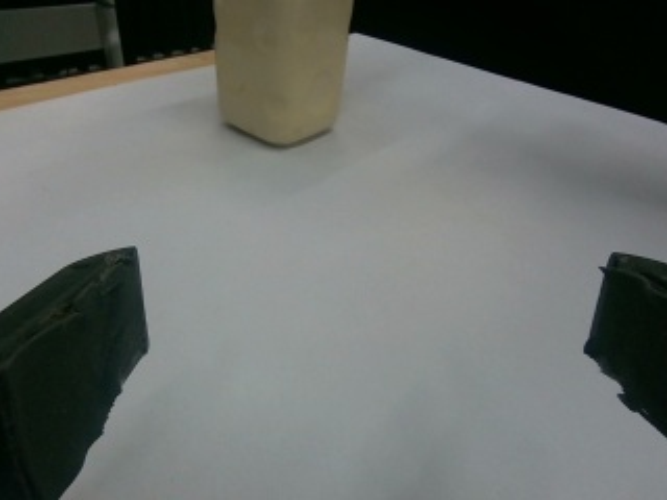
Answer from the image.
Not the pixel distance, the real one: how far is pixel (124,165) from pixel (632,188)?
Options: 0.399 meters | 0.276 meters | 0.576 meters
0.399 meters
Which one is closer up, pixel (597,465) or pixel (90,396)?
Options: pixel (597,465) | pixel (90,396)
pixel (90,396)
I want to know how far the cream cup at (282,67) is from the camera.
Options: 0.316 meters | 0.158 meters | 1.259 meters | 0.631 meters
0.316 meters
